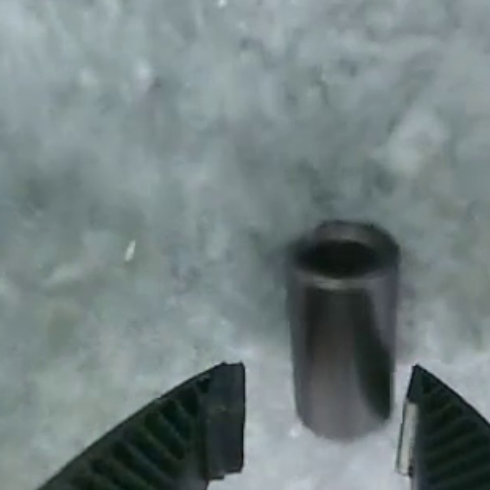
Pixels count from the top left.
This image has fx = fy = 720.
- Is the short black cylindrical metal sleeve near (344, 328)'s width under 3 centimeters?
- yes
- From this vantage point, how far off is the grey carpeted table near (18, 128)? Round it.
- 11 centimeters
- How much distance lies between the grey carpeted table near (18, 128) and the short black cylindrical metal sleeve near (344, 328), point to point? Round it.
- 6 centimeters
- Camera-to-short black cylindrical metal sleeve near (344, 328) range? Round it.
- 11 centimeters
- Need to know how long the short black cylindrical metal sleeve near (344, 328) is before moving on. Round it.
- 4 centimeters
